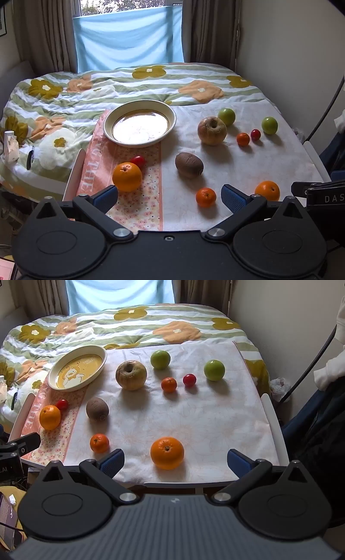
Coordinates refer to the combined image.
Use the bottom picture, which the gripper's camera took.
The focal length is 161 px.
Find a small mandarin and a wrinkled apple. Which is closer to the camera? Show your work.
Small mandarin: pixel (99, 443), depth ≈ 27.4 cm
Wrinkled apple: pixel (130, 374), depth ≈ 33.5 cm
Depths: 27.4 < 33.5
Answer: small mandarin
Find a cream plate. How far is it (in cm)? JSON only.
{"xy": [79, 370], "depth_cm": 41.5}
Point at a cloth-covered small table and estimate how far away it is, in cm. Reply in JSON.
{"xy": [215, 431], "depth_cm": 32.6}
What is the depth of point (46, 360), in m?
0.775
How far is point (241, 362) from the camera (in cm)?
44.6
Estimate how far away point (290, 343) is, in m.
0.679
